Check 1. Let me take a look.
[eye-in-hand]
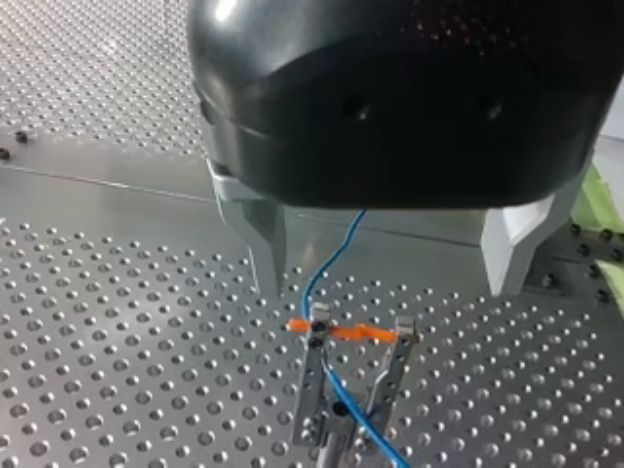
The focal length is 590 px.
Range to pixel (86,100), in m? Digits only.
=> 0.608
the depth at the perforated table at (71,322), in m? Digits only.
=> 0.377
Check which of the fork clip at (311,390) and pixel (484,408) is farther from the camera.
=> pixel (484,408)
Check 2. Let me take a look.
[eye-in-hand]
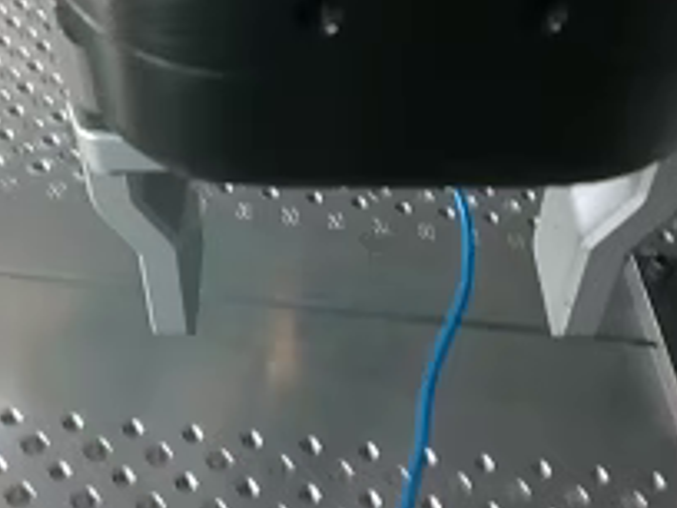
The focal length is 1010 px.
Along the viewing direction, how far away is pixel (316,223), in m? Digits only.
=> 0.432
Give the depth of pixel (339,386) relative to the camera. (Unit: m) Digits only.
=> 0.363
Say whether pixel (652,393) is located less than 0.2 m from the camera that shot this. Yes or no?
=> No
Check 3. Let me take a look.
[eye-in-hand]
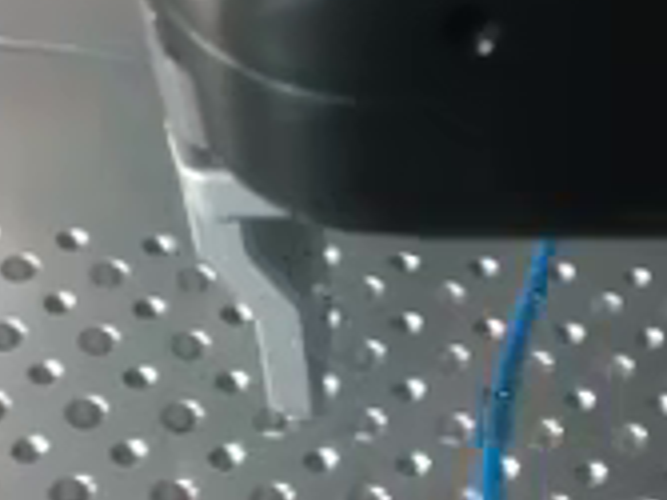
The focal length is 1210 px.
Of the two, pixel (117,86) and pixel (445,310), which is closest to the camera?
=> pixel (445,310)
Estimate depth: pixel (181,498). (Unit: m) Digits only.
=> 0.255
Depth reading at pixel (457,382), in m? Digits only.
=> 0.277
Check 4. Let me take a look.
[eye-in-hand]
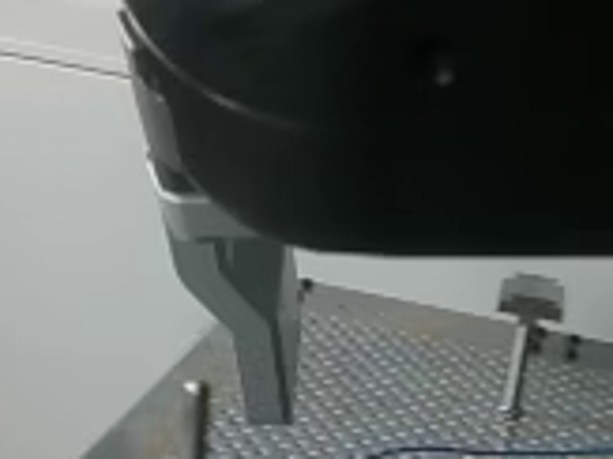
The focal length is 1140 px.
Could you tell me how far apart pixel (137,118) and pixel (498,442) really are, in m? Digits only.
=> 0.870
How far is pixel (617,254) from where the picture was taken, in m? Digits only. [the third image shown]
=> 0.309
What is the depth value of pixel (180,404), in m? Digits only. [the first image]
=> 0.341
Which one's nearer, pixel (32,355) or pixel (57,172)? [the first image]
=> pixel (32,355)
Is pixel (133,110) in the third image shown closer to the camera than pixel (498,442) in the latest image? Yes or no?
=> Yes
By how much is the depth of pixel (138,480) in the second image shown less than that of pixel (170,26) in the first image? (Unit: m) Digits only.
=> 0.476
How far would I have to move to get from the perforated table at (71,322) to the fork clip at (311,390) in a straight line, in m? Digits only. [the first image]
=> 0.239
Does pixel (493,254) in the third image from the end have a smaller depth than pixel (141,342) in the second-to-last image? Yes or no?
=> No
